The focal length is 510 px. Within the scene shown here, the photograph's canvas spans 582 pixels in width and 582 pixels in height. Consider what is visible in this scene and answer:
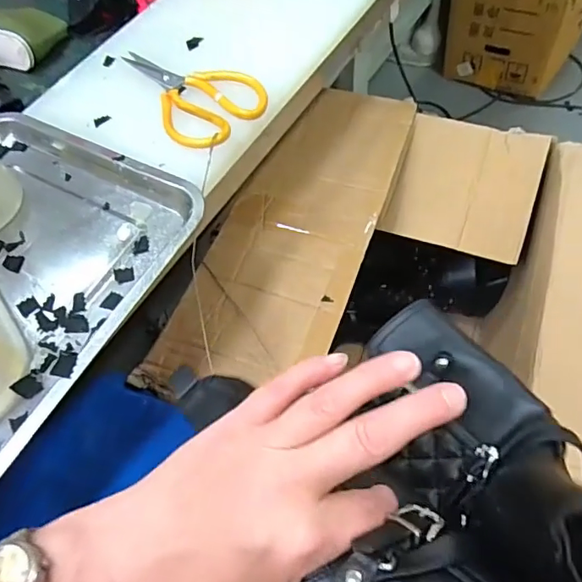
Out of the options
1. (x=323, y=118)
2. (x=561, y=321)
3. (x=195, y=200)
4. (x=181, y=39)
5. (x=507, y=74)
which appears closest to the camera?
(x=195, y=200)

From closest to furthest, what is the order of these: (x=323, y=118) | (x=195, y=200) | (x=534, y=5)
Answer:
(x=195, y=200)
(x=323, y=118)
(x=534, y=5)

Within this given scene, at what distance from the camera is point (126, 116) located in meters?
0.556

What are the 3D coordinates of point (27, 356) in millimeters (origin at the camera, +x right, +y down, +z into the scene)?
(-213, 53, 411)

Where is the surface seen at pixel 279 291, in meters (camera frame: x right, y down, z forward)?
(-0.013, 0.000, 0.572)

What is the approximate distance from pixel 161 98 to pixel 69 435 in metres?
0.359

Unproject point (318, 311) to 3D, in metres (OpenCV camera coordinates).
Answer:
(0.030, 0.023, 0.556)

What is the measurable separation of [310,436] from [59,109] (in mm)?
518

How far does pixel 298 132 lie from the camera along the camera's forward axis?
0.693 meters

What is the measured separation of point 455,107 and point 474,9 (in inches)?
11.52

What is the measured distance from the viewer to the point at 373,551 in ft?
0.627

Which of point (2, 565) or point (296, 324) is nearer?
point (2, 565)

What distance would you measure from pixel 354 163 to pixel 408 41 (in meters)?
1.245

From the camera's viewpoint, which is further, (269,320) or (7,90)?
(7,90)

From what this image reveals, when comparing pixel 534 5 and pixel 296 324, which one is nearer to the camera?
pixel 296 324

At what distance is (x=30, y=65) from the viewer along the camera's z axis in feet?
2.218

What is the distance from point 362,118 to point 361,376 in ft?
1.819

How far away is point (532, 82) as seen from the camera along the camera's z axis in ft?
5.045

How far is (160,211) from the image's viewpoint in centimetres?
48.0

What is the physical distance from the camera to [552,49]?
4.735 ft

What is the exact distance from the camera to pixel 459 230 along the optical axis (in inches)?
25.89

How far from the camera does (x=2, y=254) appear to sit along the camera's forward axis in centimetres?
46.9

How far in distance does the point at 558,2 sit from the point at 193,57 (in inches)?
47.00
